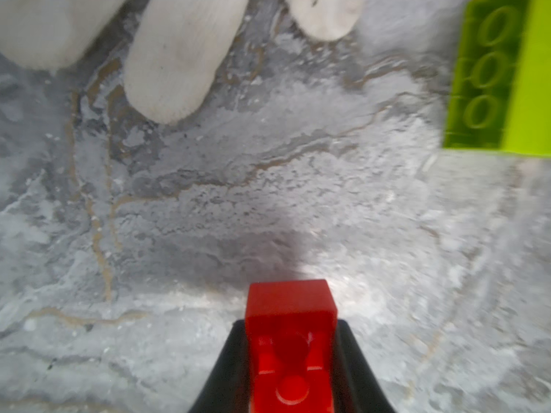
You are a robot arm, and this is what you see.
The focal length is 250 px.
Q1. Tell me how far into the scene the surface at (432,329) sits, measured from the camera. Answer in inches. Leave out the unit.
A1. 5

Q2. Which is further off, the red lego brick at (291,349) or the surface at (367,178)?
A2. surface at (367,178)

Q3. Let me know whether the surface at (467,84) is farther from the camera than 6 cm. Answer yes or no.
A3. yes

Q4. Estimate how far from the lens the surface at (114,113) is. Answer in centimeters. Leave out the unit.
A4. 10

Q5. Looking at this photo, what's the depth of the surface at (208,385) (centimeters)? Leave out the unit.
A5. 7

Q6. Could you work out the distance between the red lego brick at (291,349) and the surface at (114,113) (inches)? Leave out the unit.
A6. 4

